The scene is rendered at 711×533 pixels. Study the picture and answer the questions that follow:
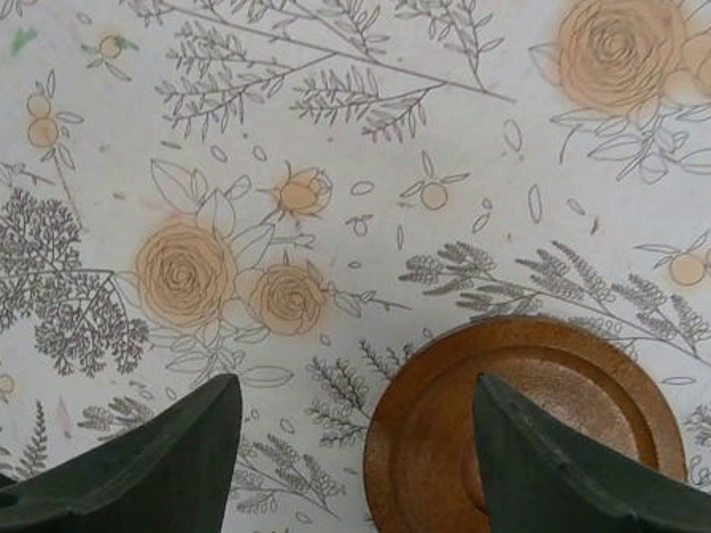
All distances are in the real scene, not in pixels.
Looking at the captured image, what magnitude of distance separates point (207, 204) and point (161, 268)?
0.030m

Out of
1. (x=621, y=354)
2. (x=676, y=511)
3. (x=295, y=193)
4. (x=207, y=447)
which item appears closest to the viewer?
(x=676, y=511)

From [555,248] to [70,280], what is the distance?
18.3 centimetres

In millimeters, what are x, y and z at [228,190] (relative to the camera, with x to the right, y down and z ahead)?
(-47, -28, 232)

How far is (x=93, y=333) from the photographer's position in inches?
9.61

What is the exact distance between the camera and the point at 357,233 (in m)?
0.226

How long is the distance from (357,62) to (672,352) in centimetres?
14.8

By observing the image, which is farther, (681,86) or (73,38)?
(73,38)

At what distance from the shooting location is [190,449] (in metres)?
0.104

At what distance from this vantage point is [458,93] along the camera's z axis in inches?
8.58

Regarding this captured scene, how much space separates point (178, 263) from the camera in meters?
0.237

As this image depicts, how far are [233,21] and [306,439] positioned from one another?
15.5cm

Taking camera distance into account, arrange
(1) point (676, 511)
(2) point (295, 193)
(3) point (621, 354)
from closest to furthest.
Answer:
(1) point (676, 511) < (3) point (621, 354) < (2) point (295, 193)

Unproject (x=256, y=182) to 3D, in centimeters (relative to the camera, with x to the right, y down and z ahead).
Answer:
(-3.6, -3.0, 23.1)

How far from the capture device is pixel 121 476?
0.276ft

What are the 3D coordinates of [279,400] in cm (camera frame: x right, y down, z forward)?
(-2.9, 5.1, 23.4)

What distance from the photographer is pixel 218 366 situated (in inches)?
9.32

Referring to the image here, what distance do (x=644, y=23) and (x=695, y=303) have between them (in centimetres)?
9.4

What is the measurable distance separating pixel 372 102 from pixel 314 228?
49mm

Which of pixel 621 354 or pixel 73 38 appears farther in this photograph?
pixel 73 38

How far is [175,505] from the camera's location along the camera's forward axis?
0.317 ft

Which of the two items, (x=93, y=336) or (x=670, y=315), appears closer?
(x=670, y=315)

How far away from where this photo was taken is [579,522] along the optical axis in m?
0.075
